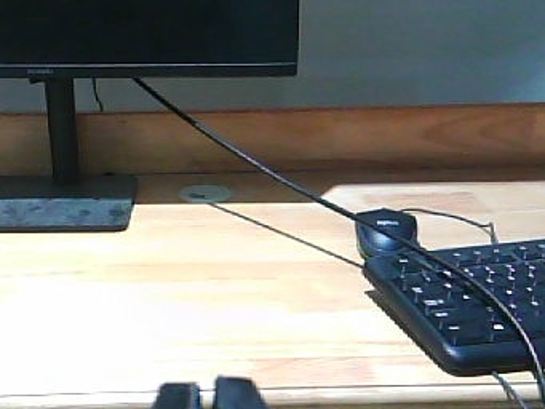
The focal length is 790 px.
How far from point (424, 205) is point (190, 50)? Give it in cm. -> 31.8 cm.
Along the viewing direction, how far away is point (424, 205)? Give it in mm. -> 925 mm.
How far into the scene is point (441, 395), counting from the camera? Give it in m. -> 0.561 m.
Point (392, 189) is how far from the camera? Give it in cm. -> 97.7 cm.
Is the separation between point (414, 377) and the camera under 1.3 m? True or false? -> True.
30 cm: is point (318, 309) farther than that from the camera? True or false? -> True.
